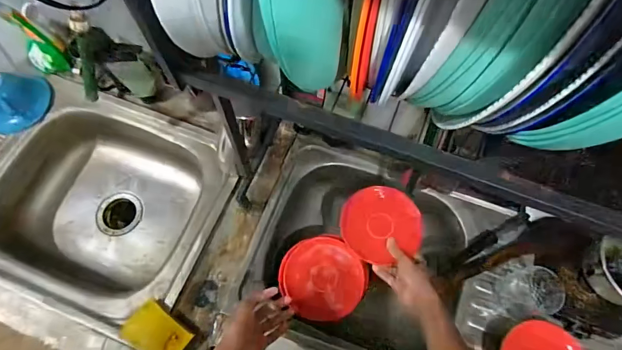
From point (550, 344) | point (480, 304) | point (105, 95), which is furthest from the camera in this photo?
point (105, 95)

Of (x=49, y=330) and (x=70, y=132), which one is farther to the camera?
(x=70, y=132)

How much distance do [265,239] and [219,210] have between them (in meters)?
0.12

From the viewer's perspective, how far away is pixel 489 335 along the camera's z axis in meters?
0.74

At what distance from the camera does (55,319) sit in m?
0.70

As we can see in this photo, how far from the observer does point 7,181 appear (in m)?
0.84

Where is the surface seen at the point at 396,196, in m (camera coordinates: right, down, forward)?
(0.166, 0.041, 0.733)

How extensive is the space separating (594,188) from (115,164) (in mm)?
1069

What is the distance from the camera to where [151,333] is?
0.68m

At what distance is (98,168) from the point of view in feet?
3.23

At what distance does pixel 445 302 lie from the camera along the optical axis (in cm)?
71.8

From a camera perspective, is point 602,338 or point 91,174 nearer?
point 602,338

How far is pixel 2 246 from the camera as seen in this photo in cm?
83.2

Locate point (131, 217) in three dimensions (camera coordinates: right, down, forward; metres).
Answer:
(-0.446, 0.106, 0.937)

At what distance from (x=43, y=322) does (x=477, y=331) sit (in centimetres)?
80.1

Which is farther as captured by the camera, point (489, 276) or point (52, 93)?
point (52, 93)

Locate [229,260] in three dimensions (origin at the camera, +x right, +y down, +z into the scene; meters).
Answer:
(-0.164, 0.171, 0.752)

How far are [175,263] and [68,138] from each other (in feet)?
1.48

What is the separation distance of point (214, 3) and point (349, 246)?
1.868 ft

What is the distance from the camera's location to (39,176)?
0.89 m

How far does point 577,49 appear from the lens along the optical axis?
0.741ft

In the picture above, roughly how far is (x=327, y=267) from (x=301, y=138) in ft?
0.93

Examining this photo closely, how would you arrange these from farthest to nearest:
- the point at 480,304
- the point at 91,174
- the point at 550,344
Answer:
the point at 91,174, the point at 480,304, the point at 550,344
